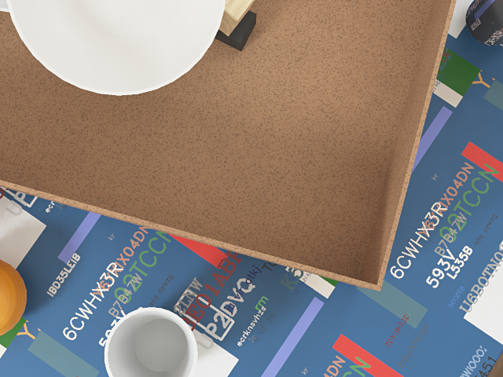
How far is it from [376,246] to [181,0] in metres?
0.289

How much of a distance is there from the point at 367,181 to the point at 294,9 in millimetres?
190

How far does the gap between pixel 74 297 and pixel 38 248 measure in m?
0.060

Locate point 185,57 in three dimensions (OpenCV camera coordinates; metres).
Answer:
(-0.060, -0.118, 0.722)

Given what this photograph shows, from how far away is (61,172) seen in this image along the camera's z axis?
0.798m

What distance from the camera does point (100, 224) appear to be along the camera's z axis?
79.6cm

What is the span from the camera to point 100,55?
28.90 inches

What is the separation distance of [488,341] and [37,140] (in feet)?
1.602

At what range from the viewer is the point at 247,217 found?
2.606 feet

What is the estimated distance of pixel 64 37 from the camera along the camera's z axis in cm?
72.5

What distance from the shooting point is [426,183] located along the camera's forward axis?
801 millimetres

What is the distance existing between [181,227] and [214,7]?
217 millimetres

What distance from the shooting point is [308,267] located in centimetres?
67.3

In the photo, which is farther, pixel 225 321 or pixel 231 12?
pixel 225 321

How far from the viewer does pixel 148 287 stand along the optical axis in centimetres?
79.1

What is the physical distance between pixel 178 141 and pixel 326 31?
188mm

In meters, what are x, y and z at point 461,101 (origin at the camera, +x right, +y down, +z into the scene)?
(0.212, -0.088, 0.809)

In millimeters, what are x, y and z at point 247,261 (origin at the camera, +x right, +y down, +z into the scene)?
(-4, 72, 793)

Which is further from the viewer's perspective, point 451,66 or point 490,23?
point 451,66

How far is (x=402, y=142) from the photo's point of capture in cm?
75.0
